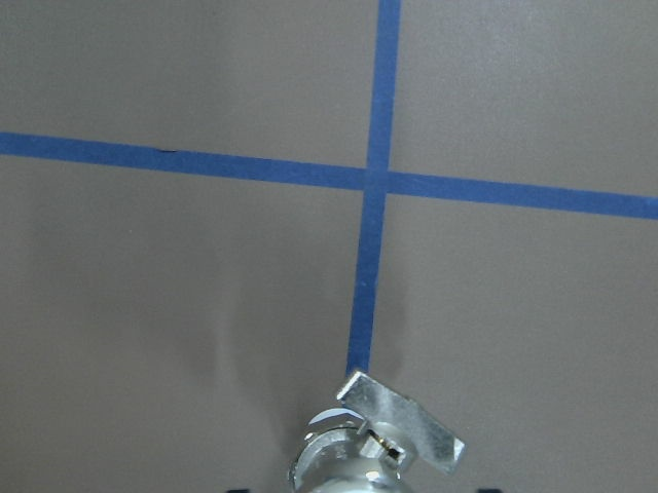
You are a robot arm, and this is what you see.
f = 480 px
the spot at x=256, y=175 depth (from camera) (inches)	8.3
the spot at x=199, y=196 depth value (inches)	8.3
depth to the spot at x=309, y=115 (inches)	8.3
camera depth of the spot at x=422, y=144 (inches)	8.4
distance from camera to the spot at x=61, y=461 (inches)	8.2
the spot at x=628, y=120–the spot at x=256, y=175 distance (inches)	6.6
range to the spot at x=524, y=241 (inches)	8.4
